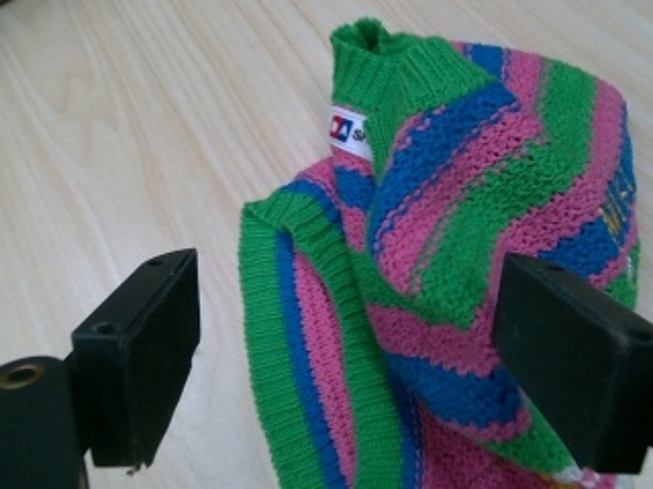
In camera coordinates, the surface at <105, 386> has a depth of 0.063 m.
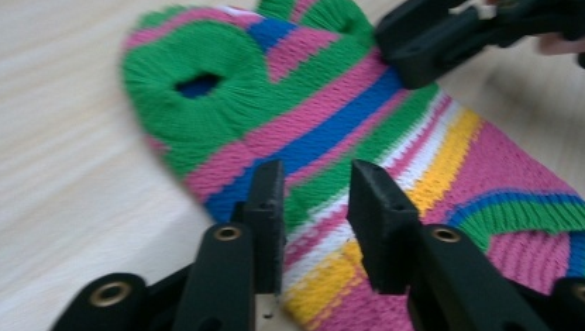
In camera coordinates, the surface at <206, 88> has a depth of 0.151 m.
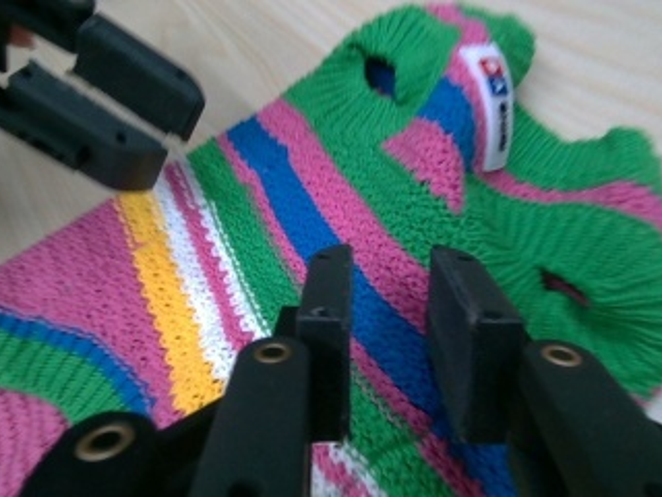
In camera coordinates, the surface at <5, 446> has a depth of 0.143 m.
